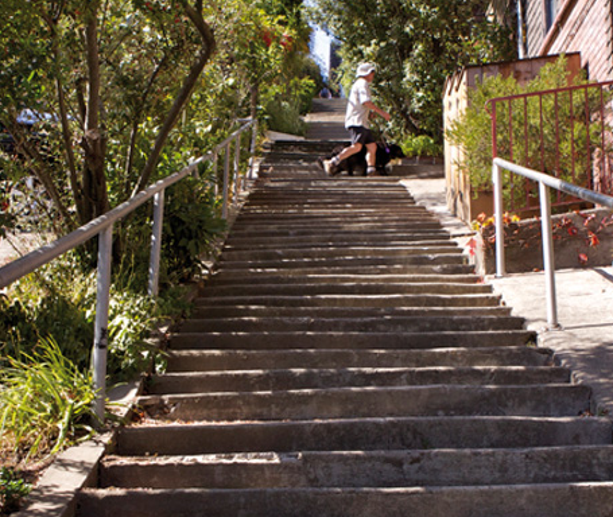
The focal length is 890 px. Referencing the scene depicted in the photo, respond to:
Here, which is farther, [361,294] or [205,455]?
[361,294]

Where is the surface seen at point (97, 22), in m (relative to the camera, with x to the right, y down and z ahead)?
(-1.54, -1.74, 6.54)

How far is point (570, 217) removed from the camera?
22.6ft

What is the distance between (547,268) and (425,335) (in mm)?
808

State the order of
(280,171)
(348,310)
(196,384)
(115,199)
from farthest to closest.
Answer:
(280,171), (115,199), (348,310), (196,384)

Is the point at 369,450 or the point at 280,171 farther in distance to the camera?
the point at 280,171

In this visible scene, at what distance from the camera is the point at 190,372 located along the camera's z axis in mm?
5006

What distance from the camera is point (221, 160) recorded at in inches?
424

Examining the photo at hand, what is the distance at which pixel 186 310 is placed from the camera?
19.1 feet

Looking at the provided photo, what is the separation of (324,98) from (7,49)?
32.2 m

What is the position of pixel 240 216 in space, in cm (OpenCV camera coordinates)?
(-72, -46, 964)

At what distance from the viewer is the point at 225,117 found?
42.8ft

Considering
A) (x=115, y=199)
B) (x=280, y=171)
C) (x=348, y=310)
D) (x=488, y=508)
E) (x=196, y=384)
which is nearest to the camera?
(x=488, y=508)

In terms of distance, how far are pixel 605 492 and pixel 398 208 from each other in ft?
22.8

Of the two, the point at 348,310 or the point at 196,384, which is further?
the point at 348,310

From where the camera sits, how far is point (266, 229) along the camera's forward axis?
8.73 metres

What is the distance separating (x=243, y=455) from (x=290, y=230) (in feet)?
16.3

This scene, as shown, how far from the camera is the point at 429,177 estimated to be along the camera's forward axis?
13954 millimetres

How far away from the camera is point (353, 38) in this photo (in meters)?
18.4

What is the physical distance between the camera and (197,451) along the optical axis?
3.95 metres

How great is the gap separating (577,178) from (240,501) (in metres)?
5.31

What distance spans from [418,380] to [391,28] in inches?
554

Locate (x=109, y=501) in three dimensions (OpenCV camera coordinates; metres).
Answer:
(-0.75, 0.93, 3.44)
